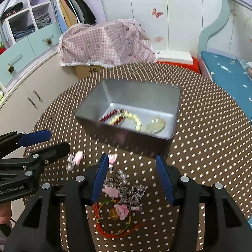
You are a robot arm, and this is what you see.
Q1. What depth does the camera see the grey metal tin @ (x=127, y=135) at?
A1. 14.5 centimeters

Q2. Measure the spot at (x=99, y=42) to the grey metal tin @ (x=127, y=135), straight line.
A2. 86.7 centimeters

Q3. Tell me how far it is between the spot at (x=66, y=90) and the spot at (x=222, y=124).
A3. 44.6 centimeters

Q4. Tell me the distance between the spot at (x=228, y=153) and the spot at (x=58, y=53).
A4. 121.8 centimeters

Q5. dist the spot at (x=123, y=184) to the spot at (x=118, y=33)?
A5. 106.4 centimeters

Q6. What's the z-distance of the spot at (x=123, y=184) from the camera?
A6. 15.8 centimeters

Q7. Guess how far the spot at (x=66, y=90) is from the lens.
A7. 35.6 centimeters

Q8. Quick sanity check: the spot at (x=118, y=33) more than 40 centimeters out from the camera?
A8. yes

